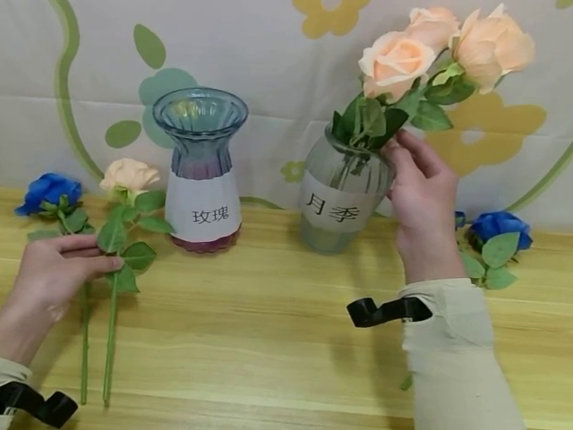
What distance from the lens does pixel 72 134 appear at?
551 millimetres

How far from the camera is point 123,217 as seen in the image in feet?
1.66

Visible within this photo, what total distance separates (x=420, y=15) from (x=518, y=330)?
414 millimetres

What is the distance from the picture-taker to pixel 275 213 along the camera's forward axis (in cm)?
63.8

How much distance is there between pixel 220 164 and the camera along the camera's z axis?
0.47m

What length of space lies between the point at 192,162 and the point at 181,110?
0.07m

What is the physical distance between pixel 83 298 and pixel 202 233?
0.17 meters

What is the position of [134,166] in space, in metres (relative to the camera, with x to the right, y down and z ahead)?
(-0.208, -0.073, 0.548)

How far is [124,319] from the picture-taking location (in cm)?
46.6

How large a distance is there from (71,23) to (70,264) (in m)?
0.30

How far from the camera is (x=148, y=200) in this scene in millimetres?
541

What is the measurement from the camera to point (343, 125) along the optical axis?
48.7 centimetres

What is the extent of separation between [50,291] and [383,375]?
0.36 m

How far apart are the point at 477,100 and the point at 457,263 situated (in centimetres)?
25.8

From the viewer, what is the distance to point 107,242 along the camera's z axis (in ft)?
1.53

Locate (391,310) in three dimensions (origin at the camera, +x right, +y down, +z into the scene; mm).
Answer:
(95, 97, 391)

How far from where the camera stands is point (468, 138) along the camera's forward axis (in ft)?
1.89

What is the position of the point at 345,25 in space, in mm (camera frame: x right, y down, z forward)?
(60, -223, 460)
